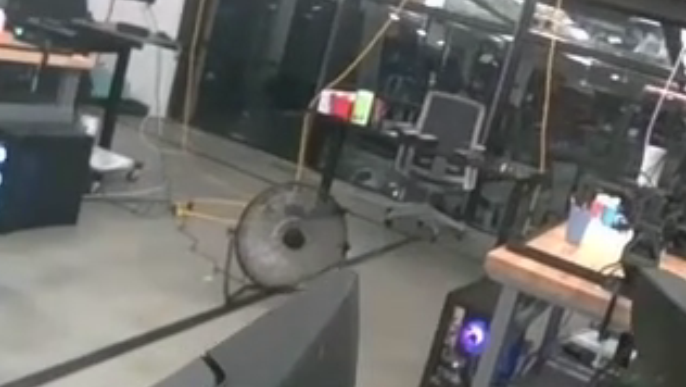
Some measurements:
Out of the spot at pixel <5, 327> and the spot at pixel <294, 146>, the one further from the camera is the spot at pixel <294, 146>.
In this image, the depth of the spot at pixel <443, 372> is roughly 8.9 feet.
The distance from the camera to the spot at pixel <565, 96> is 15.3 feet.
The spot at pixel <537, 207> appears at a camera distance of 15.0 feet.
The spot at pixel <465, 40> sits 16.1 feet from the camera.
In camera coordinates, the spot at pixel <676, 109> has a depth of 14.4 feet.
